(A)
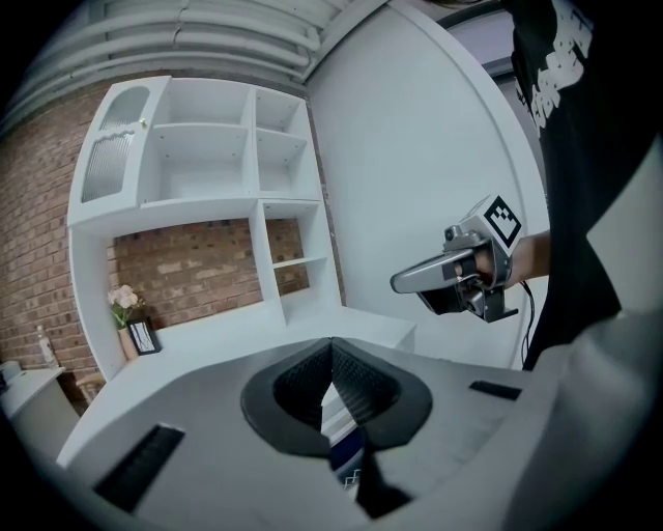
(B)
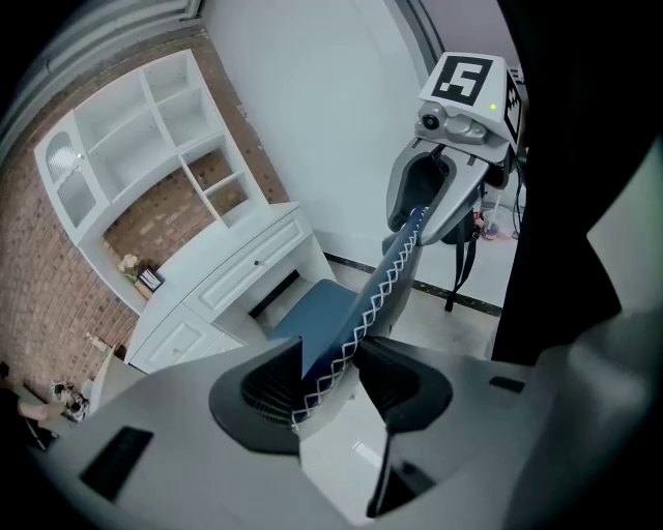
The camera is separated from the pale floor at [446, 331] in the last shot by 70.3 cm.
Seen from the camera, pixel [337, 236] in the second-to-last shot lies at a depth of 112.9 cm.
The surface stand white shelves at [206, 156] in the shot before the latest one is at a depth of 53.9 cm.
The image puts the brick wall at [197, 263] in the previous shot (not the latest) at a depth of 61.4 cm.
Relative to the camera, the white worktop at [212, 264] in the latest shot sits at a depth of 52.0 cm.
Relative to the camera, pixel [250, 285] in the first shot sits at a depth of 77.5 cm.
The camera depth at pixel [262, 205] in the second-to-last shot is 52.9 cm.
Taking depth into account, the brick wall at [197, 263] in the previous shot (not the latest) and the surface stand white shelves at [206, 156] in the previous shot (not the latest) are 52.3 cm apart.
